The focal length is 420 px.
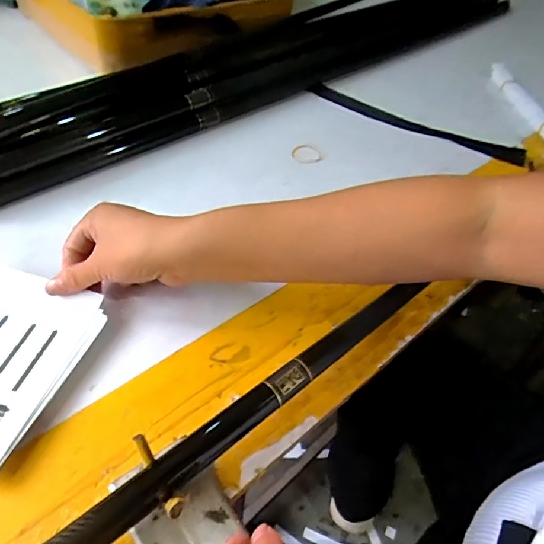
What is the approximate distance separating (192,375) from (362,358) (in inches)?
5.51

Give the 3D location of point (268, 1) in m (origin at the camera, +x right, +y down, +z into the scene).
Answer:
(-0.005, -0.425, 0.663)

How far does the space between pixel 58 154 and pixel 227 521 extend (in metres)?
0.398

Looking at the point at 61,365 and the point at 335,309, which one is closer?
the point at 61,365

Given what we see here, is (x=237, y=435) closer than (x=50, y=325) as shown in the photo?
Yes

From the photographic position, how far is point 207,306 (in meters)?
0.376

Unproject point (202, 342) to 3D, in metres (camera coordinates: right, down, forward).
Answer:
(-0.057, 0.058, 0.350)

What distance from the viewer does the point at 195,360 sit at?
1.108 ft

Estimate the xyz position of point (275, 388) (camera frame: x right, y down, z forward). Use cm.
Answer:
(0.3, 7.9, 28.6)

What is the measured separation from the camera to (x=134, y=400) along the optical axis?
1.016 feet

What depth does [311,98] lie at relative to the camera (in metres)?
0.623

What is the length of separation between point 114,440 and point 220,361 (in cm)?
9.4

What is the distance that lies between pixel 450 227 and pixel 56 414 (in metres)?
0.301

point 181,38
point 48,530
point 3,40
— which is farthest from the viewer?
point 3,40

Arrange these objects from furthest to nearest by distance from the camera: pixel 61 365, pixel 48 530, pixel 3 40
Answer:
1. pixel 3 40
2. pixel 61 365
3. pixel 48 530

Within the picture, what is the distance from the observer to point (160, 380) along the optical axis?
12.65 inches

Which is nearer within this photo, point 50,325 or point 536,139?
point 50,325

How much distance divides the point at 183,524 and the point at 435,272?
0.778 feet

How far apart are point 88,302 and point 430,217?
0.877 feet

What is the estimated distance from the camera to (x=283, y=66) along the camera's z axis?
644 millimetres

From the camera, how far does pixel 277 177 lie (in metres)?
0.509

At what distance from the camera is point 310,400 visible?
0.320 m

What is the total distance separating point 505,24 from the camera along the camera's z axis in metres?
0.829
